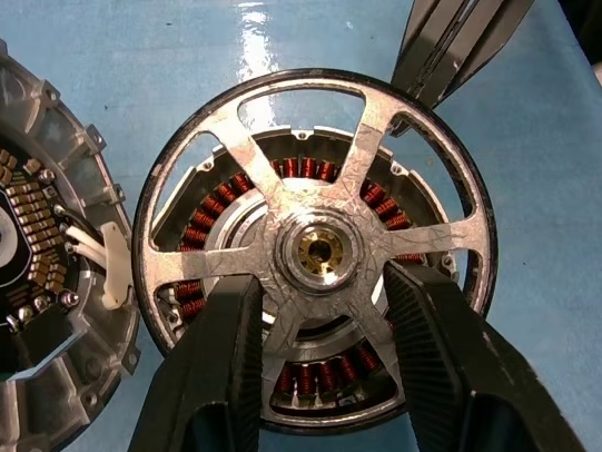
<question>What's the range from the camera to the spoked rotor at (316,177)?</question>
<answer>145 mm.</answer>
<question>Looking at this photo, is the point at (178,318) or the point at (171,15) farther from where the picture was taken?</question>
<answer>The point at (171,15).</answer>
<question>Checking: how far is the point at (206,420) from my camera right now?</question>
<answer>64 mm.</answer>
<question>Between the spoked rotor at (316,177) and the point at (171,15), how far is it?</question>
<answer>143 mm.</answer>
